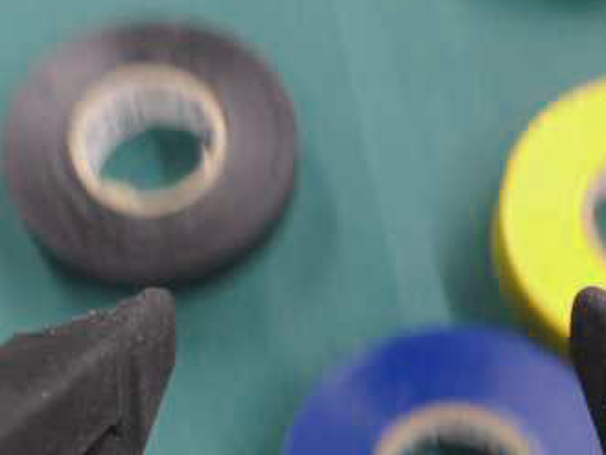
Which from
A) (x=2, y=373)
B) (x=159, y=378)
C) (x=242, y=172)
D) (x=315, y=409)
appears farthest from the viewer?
(x=242, y=172)

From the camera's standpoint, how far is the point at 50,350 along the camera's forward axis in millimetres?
133

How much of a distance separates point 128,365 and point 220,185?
0.13 m

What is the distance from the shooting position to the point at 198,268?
0.891 ft

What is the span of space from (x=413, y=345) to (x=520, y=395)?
0.03 m

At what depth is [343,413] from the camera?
0.25 metres

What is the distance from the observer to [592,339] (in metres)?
0.15

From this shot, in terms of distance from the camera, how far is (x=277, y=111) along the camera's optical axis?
285 mm

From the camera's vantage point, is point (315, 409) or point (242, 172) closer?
point (315, 409)

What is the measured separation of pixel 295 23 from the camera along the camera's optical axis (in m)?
0.32

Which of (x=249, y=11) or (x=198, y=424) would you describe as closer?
(x=198, y=424)

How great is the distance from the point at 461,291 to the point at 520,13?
8.2 centimetres

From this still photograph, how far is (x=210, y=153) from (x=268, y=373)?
0.05 meters

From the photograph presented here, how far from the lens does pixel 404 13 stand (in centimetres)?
31.7

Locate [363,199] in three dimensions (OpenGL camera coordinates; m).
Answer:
(0.015, 0.007, -0.294)

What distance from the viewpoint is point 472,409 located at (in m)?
0.25

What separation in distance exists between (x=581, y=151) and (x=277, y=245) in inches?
3.01

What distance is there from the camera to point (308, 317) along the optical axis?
28.2 cm

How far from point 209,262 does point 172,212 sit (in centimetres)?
1.5

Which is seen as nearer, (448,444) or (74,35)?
(448,444)

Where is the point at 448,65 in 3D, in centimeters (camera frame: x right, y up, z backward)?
(3.8, 4.3, -31.0)

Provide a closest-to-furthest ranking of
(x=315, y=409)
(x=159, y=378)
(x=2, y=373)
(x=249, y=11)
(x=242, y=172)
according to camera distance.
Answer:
(x=2, y=373), (x=159, y=378), (x=315, y=409), (x=242, y=172), (x=249, y=11)

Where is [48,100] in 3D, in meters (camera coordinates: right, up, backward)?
(-0.062, 0.031, -0.287)
